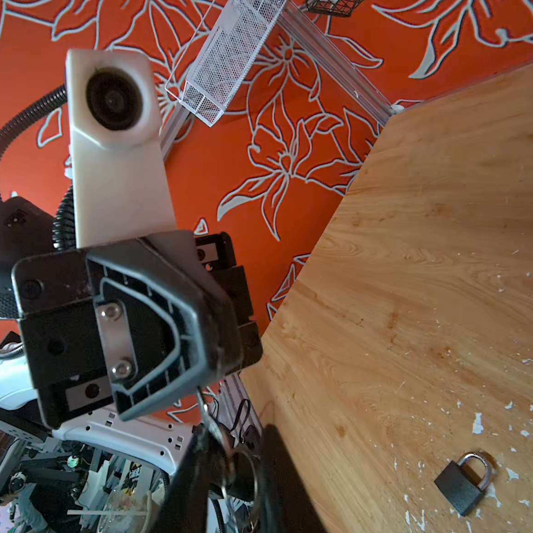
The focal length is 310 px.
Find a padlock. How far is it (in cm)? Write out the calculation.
Location: (464, 495)
Endpoints: (448, 501), (485, 455)
Span in pixels = √((485 - 448)² + (501 - 455)²) = 59 px
Actual span ≈ 5.3 cm
Depth = focal length × actual span / span in pixels = 310 × 5.3 / 59 = 27.8 cm
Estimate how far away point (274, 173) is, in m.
0.77
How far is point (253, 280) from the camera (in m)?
0.80
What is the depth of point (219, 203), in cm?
74.9
